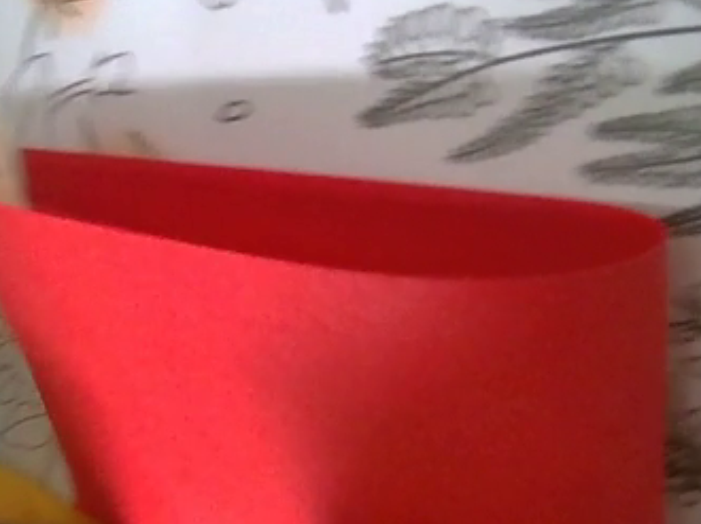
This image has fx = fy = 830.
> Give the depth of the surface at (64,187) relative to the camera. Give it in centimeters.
Roughly 11.2cm
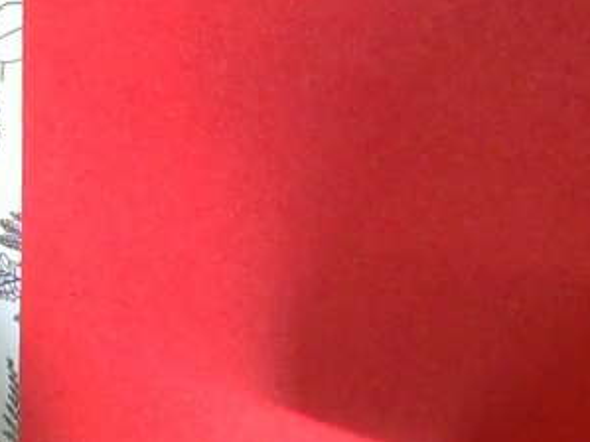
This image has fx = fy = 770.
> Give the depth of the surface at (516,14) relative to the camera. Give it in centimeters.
Roughly 6.7cm
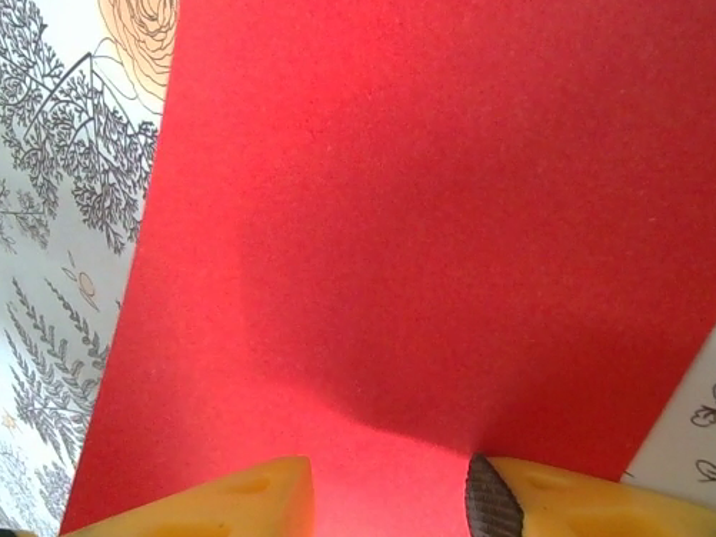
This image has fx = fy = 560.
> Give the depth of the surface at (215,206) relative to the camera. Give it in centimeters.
Roughly 10.9cm
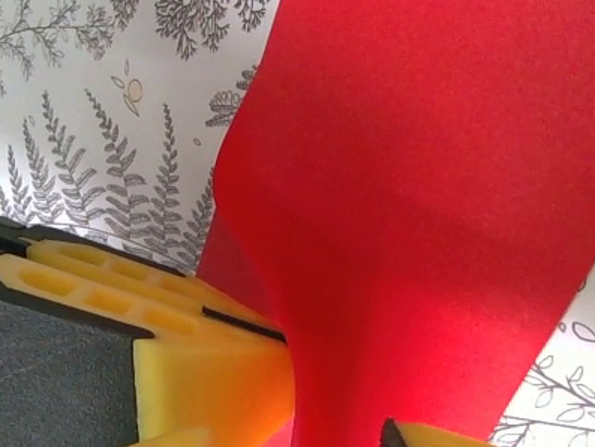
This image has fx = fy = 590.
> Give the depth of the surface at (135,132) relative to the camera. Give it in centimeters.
Roughly 19.4cm
